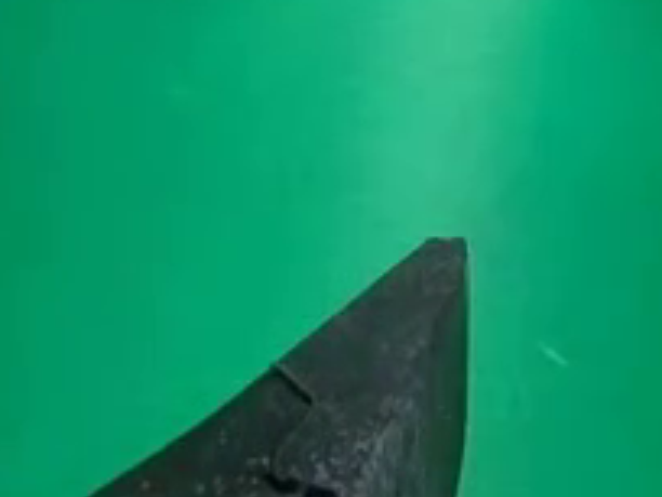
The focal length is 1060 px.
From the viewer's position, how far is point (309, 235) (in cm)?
36.9

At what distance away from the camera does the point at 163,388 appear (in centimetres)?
34.3

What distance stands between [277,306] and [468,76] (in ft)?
0.39

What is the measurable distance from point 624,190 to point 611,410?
0.09 meters

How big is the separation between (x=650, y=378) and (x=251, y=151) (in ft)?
0.53

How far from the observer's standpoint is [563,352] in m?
0.33

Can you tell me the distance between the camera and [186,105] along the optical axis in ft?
1.32

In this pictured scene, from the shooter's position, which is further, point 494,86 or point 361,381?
point 494,86

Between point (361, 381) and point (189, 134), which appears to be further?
point (189, 134)

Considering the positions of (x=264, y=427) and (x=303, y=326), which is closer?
(x=264, y=427)

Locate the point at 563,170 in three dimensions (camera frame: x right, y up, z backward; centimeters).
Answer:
(8.4, 2.8, -37.4)

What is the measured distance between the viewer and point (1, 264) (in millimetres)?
373

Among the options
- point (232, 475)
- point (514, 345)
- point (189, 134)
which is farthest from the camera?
point (189, 134)

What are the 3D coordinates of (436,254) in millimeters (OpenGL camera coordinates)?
(10, -1, -103)

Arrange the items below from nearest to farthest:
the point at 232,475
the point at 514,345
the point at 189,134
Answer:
the point at 232,475
the point at 514,345
the point at 189,134

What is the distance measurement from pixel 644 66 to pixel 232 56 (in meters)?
0.16

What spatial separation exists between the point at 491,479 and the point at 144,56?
211 millimetres

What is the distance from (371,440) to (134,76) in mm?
362

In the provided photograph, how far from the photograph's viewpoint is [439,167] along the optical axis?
0.38 m

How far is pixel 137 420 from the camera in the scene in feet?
1.11

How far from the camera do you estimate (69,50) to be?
42.4 cm

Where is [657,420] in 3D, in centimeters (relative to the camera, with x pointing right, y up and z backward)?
(10.0, -5.3, -31.7)

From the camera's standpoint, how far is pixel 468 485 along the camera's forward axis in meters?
0.32
